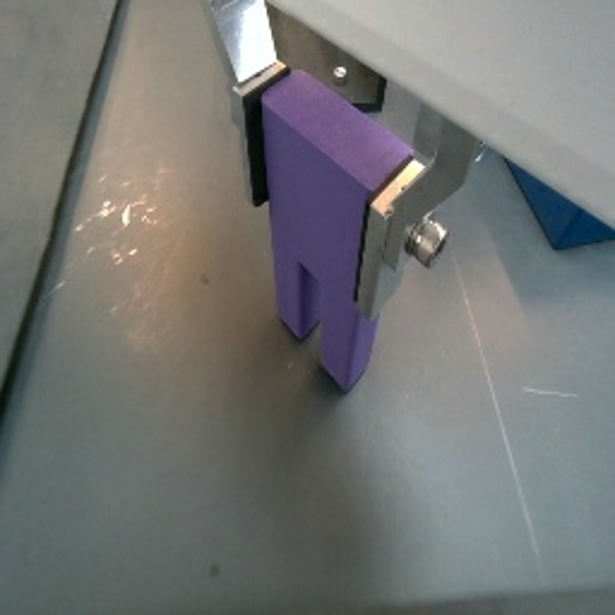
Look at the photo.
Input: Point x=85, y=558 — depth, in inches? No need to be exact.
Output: 6 in.
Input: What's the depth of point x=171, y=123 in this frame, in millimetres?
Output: 284 mm.
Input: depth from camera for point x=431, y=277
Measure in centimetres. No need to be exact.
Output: 23 cm.
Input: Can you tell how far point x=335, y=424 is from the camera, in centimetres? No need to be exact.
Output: 19 cm.
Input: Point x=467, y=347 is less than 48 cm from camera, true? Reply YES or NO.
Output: YES.
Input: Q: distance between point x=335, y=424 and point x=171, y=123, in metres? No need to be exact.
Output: 0.21 m.
